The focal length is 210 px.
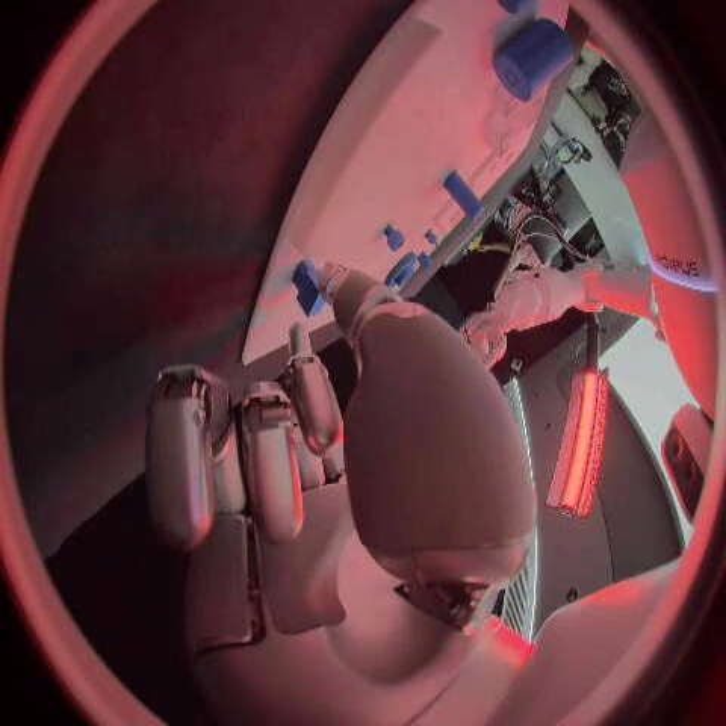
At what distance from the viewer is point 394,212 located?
0.442 ft

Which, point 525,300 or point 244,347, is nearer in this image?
point 244,347

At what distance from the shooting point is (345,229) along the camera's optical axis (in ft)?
0.37

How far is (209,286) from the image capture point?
91 millimetres

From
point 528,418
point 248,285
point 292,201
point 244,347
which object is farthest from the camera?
point 528,418

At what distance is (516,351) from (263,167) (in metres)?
3.09

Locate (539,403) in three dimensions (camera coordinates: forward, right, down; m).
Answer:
(1.708, 2.009, 0.350)

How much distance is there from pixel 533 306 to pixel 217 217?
0.56m

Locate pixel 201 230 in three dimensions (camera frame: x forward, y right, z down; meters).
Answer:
(0.066, -0.066, -0.045)

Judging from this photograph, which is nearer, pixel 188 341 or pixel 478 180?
pixel 188 341

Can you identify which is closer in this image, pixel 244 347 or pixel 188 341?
pixel 188 341

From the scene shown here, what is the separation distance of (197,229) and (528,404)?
2.75 m

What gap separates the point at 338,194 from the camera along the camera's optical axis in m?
0.09

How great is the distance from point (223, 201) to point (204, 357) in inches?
3.92

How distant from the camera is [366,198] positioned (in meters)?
0.10

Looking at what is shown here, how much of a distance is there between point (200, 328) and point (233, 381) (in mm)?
102

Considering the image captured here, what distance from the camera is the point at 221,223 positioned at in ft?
0.23

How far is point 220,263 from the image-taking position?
0.283ft

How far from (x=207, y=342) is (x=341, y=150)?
0.12 m

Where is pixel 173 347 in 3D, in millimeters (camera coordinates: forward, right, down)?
(95, -111, -8)

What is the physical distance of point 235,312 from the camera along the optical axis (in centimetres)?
12.3

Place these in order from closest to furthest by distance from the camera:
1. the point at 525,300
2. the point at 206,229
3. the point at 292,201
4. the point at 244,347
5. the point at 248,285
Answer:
the point at 206,229 < the point at 292,201 < the point at 248,285 < the point at 244,347 < the point at 525,300

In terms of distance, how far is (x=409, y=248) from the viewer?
0.879 ft
